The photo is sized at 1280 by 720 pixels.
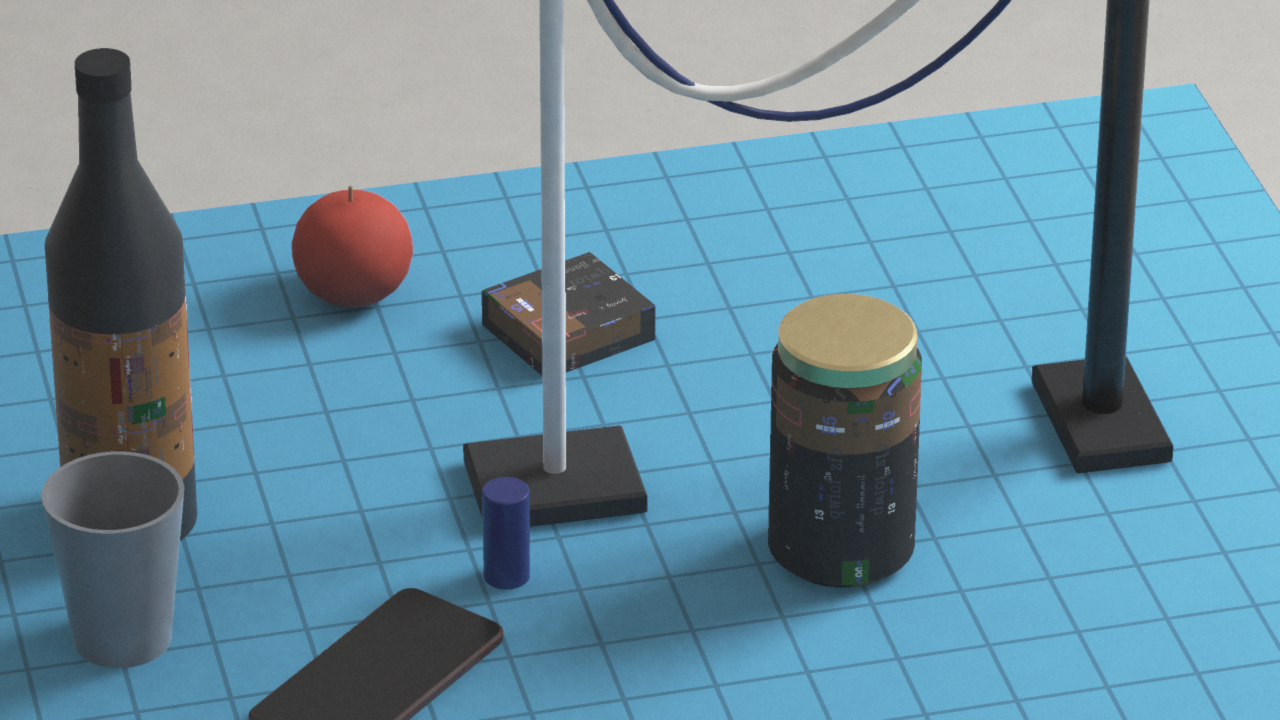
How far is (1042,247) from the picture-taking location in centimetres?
319.6

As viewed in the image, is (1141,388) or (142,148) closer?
(1141,388)

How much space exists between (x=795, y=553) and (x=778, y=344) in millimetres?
125

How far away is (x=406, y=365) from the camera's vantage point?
308.5cm

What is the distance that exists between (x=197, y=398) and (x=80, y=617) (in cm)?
26.6

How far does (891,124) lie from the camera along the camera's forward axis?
331.8 cm

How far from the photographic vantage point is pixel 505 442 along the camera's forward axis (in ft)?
9.814

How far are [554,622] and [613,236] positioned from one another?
1.320 ft

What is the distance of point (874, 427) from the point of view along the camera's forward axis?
2.835 m

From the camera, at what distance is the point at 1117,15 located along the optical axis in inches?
113.05

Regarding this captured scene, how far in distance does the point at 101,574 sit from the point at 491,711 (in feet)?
0.733

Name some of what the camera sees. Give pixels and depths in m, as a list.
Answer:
- cup (116, 553): 2.780 m
- cylinder (506, 533): 2.875 m

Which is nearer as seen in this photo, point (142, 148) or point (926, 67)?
point (926, 67)

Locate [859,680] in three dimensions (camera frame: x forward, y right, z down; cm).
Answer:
(282.8, 12.0, 17.5)

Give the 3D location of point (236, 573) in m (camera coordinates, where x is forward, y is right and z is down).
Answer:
(2.909, -0.227, 0.120)

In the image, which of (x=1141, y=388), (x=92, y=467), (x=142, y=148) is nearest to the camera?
(x=92, y=467)

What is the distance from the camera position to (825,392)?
282.5cm

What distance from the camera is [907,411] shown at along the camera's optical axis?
2.846 meters
